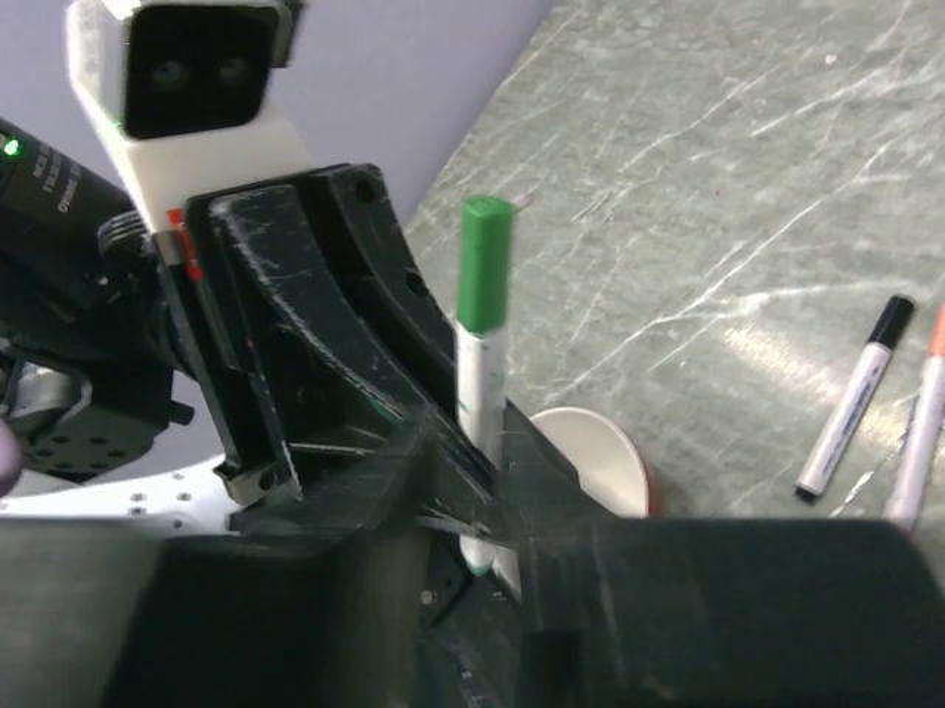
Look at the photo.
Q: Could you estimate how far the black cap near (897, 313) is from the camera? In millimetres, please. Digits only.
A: 312
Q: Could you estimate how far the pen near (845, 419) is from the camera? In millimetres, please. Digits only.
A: 311
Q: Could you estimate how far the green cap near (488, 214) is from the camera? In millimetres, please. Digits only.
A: 125
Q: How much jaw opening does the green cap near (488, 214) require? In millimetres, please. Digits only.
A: 11
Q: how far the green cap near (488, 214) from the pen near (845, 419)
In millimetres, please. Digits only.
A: 277
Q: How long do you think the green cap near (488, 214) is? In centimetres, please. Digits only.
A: 3.1
